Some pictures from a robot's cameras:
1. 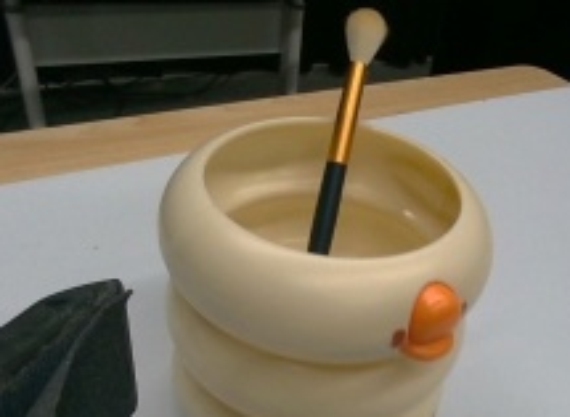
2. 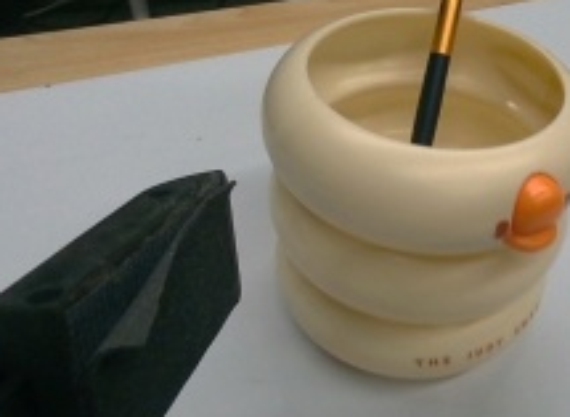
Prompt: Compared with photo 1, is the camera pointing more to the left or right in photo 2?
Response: left

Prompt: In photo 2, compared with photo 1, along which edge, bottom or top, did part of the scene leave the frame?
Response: top

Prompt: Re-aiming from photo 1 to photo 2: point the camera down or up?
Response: down

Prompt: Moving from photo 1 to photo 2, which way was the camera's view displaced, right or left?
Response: left

